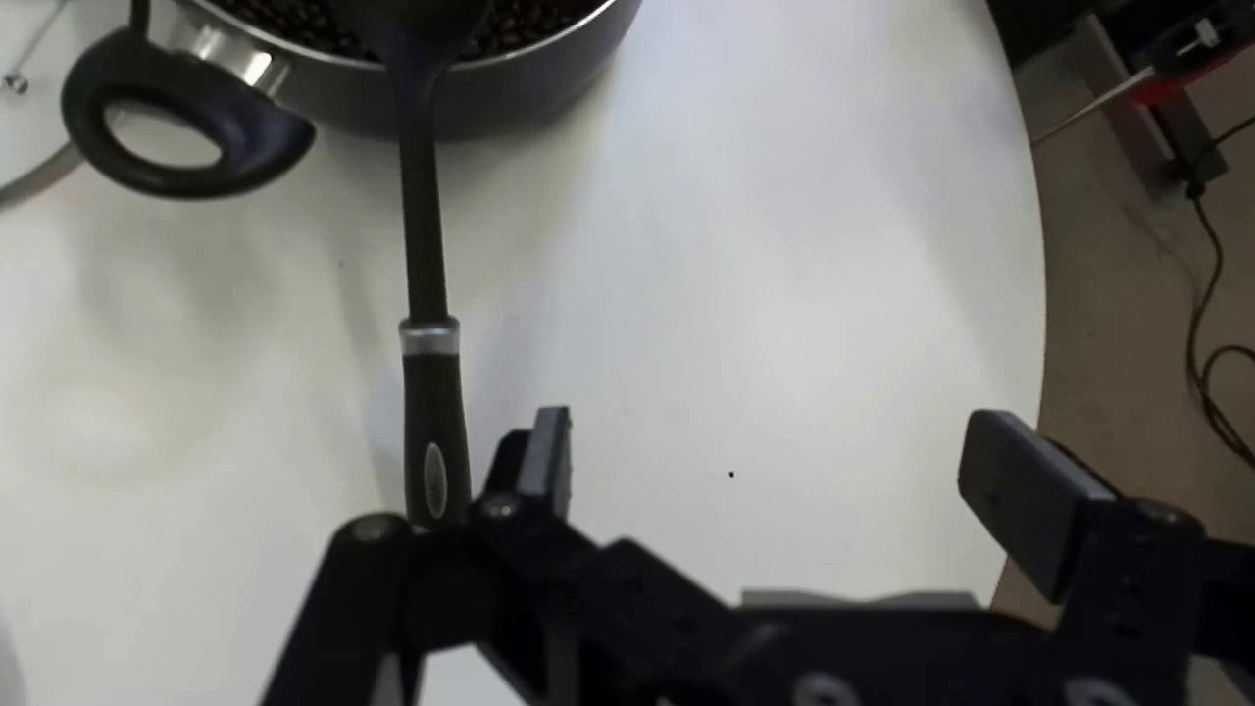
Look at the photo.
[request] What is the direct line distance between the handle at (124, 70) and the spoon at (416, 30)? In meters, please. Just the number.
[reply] 0.105
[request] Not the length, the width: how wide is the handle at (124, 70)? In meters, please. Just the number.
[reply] 0.053
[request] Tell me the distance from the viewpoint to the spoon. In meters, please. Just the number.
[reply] 0.270
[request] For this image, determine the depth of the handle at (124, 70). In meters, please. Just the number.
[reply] 0.260
